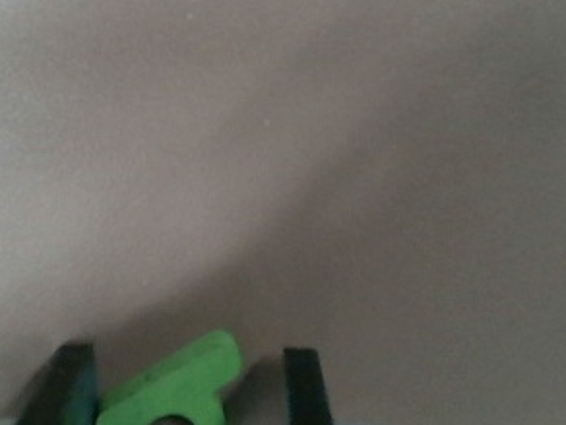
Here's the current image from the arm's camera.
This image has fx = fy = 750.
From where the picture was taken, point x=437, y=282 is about 17.2 centimeters away.
